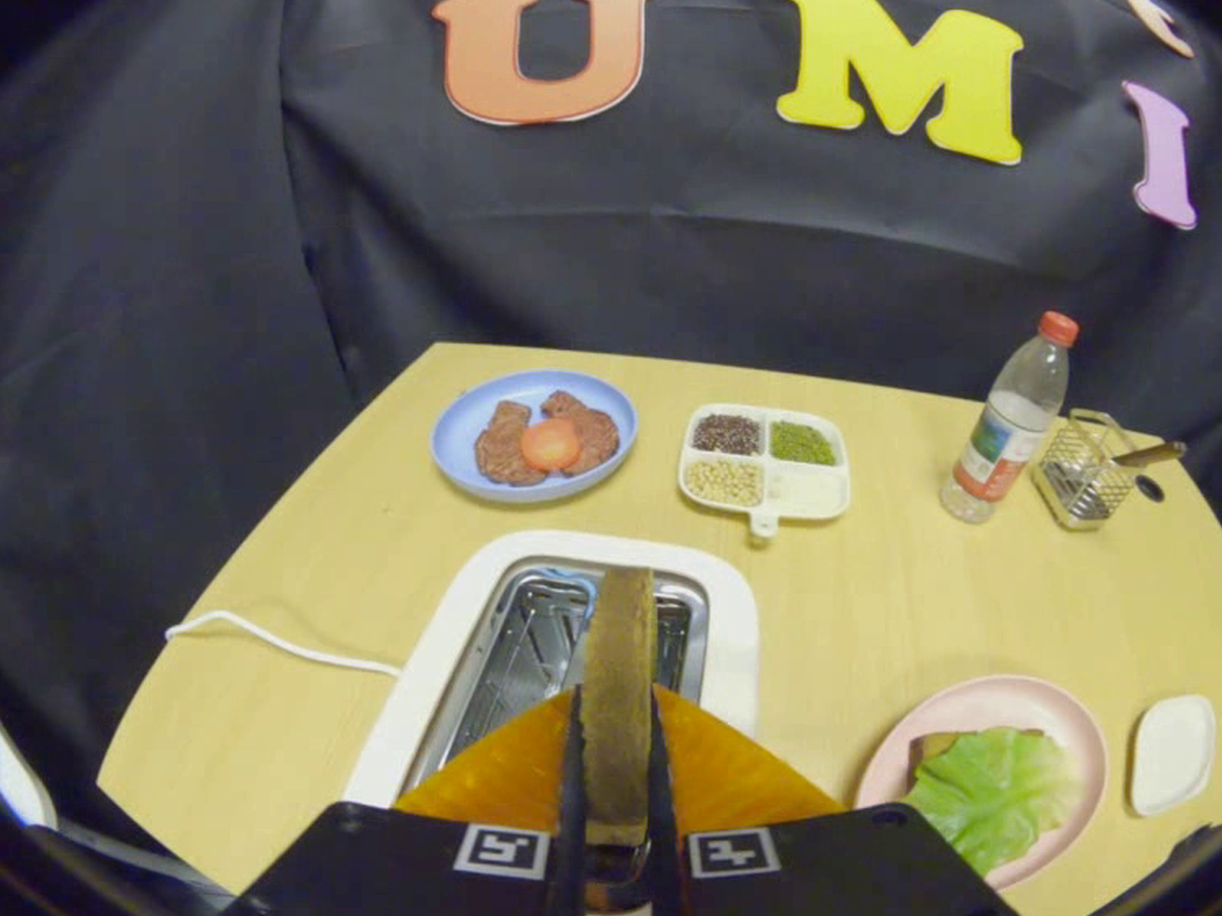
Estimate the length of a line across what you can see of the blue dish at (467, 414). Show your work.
True span ~ 20.1 cm
Opposite edges: (432, 449), (636, 424)
Apparent span = sqrt((636 - 432)**2 + (449 - 424)**2) = 206 px
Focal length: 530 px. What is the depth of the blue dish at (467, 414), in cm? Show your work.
Distance = focal length * true span / apparent span = 530 * 20.1 / 206 = 51.7 cm
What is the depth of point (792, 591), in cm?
37.9
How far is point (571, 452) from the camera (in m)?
0.472
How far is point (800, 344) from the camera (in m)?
0.729
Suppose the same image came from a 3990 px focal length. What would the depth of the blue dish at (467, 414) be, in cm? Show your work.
Distance = focal length * true span / apparent span = 3990 * 20.1 / 206 = 389.3 cm
